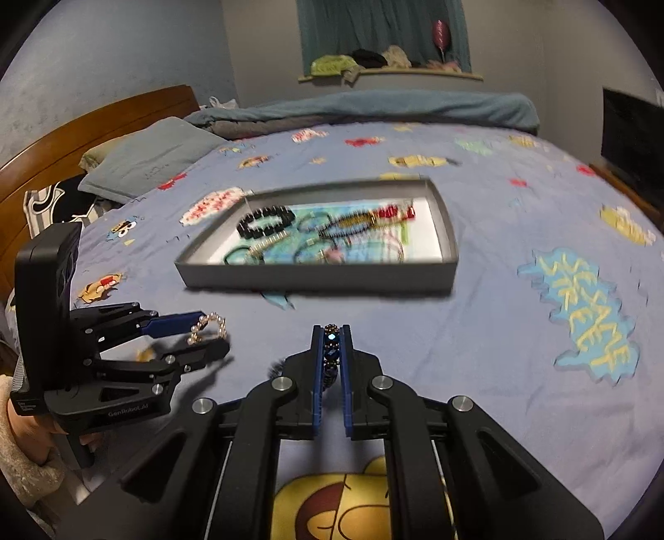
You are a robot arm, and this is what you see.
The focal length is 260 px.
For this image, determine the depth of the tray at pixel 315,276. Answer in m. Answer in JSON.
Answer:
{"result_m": 0.216}
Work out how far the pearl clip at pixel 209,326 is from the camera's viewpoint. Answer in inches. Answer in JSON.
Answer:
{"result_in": 8.5}
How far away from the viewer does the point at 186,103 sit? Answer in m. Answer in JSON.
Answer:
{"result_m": 1.335}
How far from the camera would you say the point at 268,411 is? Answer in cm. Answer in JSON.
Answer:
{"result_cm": 6.1}
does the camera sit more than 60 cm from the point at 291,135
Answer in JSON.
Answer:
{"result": true}
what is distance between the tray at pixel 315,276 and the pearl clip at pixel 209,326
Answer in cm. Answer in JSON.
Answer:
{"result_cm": 11.0}
